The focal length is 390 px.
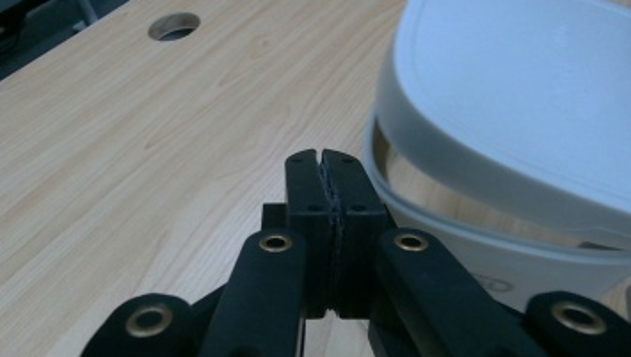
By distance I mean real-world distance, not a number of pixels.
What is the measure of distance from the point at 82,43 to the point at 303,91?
0.225 m

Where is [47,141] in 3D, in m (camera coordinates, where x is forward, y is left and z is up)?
(0.270, 0.197, 0.027)

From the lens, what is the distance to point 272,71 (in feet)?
0.994

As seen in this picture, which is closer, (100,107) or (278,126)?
(278,126)

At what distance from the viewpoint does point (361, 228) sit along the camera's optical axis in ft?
0.274

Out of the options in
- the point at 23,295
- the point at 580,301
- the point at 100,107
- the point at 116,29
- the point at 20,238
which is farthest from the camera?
the point at 116,29

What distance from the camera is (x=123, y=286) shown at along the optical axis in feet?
0.647

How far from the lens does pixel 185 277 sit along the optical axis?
19.8cm

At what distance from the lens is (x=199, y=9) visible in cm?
37.0

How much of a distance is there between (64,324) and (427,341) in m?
0.199

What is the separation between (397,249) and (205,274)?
0.149m

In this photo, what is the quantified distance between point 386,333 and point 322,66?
0.827 ft

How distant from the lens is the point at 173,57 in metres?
0.324

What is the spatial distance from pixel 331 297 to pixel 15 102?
1.113 ft

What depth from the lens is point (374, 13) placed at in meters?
0.346

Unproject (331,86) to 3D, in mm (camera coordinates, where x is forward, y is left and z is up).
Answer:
(288, -11, 68)

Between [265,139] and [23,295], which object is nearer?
[23,295]

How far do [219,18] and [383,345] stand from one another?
1.146ft

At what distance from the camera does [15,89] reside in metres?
0.310

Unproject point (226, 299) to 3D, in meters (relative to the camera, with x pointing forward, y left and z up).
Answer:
(0.061, 0.014, -0.019)

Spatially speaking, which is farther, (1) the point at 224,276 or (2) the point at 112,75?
(2) the point at 112,75

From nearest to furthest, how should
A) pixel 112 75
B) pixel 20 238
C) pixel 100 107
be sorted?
pixel 20 238, pixel 100 107, pixel 112 75

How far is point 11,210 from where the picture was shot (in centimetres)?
23.2
